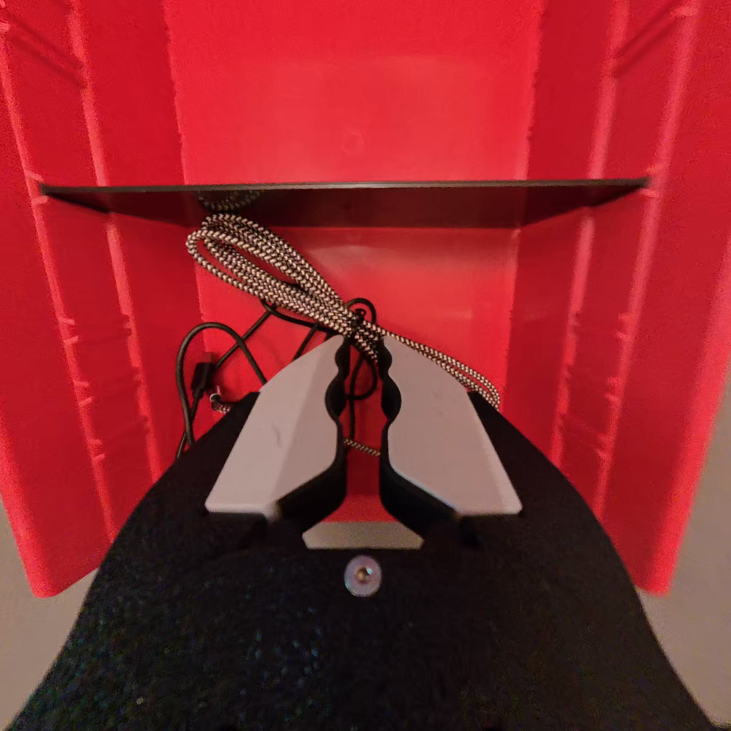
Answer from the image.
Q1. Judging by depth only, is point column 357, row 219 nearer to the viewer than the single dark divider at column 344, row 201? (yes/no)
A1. no

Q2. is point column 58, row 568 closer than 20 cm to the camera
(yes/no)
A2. yes

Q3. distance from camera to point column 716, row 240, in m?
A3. 0.082 m

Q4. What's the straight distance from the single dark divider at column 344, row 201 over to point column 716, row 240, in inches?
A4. 4.4 in

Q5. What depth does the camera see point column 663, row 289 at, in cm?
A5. 9.7 cm

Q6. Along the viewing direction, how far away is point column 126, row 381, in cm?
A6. 13.4 cm

